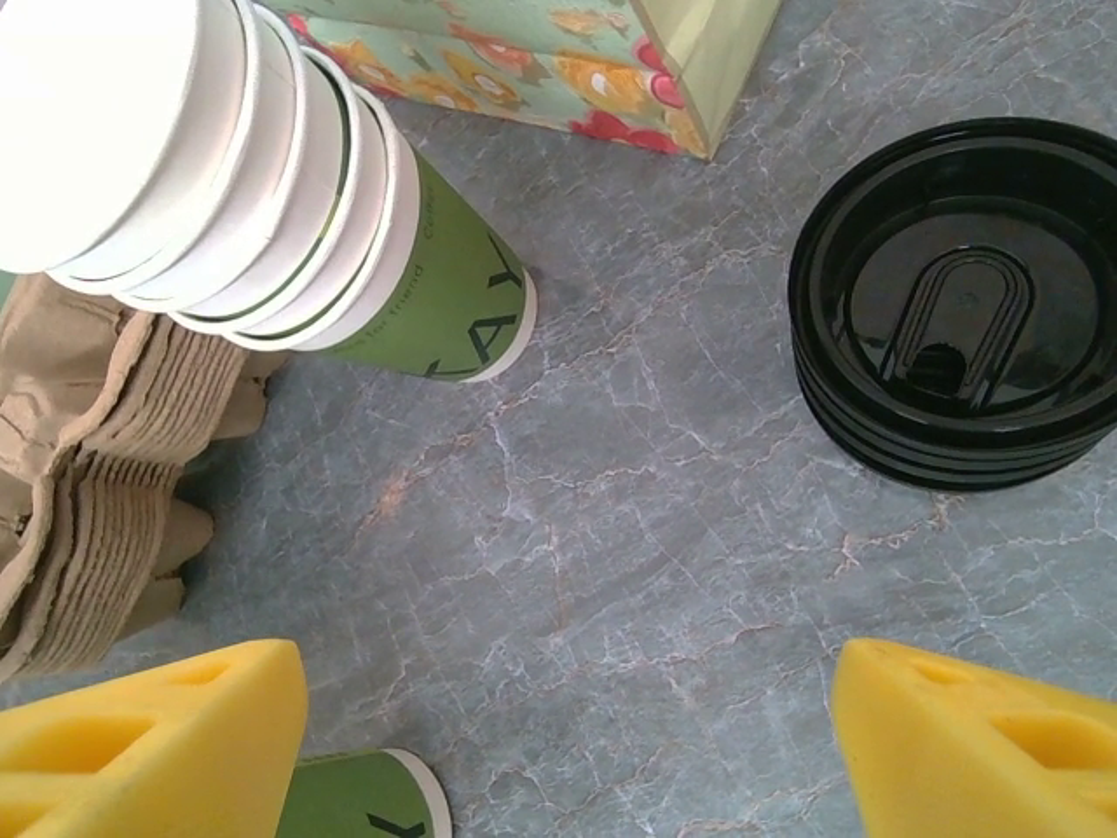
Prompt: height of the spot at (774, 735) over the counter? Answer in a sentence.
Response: The spot at (774, 735) is 0.0 centimeters above the counter.

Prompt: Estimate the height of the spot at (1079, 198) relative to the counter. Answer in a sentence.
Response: The spot at (1079, 198) is 4.8 centimeters above the counter.

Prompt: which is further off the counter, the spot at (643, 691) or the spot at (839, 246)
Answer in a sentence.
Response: The one that's higher is the spot at (839, 246).

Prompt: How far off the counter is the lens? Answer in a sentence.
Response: The camera is 24.6 centimeters above the counter.

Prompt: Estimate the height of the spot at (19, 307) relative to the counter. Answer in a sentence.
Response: Measured up from the counter, the spot at (19, 307) is at 9.1 centimeters.

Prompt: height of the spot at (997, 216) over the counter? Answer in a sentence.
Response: The spot at (997, 216) is 4.1 centimeters above the counter.

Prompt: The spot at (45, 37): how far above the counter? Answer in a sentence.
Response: Measured up from the counter, the spot at (45, 37) is at 17.4 centimeters.

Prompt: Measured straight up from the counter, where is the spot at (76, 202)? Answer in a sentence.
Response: Measured up from the counter, the spot at (76, 202) is at 17.2 centimeters.

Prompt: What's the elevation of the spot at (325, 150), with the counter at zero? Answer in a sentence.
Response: The spot at (325, 150) is 13.4 centimeters above the counter.

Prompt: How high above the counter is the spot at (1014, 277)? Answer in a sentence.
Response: Relative to the counter, the height of the spot at (1014, 277) is 4.3 centimeters.

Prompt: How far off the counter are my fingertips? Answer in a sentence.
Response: To bring its tips level with the counter, the hand must descend 15.7 centimeters.

